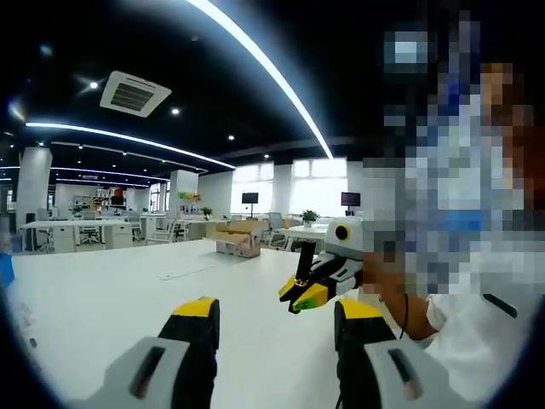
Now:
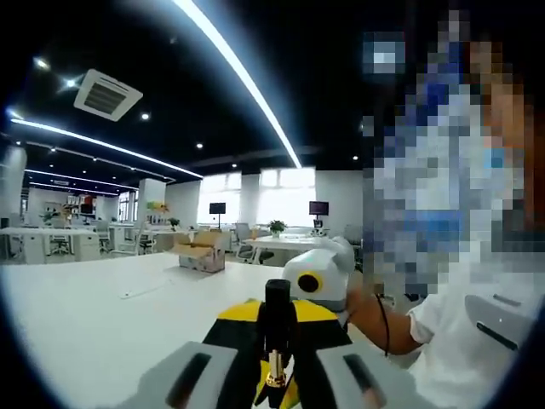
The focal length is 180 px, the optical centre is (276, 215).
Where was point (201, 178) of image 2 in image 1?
[233, 169]
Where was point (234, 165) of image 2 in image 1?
[266, 156]
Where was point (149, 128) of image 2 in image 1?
[179, 122]
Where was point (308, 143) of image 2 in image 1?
[339, 134]
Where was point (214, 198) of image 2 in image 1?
[246, 188]
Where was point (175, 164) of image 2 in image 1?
[207, 156]
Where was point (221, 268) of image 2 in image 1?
[257, 254]
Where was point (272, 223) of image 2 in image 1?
[305, 213]
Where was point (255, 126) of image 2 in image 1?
[285, 117]
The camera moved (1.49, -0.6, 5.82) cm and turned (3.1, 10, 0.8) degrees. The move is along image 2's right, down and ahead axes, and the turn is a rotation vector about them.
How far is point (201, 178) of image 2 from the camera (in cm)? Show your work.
Same point in image 1: (233, 169)
Lens distortion: too large to triangulate
Depth by eye: about 561.8 cm
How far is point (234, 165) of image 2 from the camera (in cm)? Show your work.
Same point in image 1: (266, 156)
Lens distortion: small
With the camera's turn undone = (266, 156) rotated by (-3.1, -10, -0.8) degrees = (233, 166)
Parallax in x = 233 - 234 = -1 px, too small to triangulate
Depth by eye: about 520.5 cm
